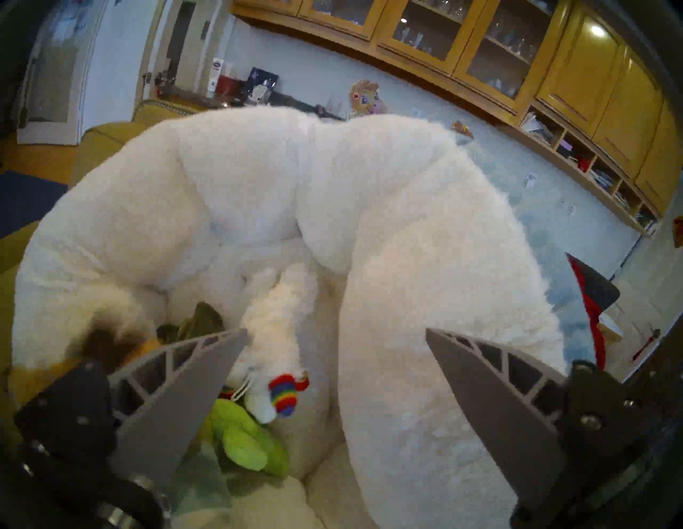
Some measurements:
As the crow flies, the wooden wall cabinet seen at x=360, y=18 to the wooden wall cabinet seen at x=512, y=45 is 78 cm.
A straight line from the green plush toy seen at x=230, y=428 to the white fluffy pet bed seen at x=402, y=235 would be 20 cm long.
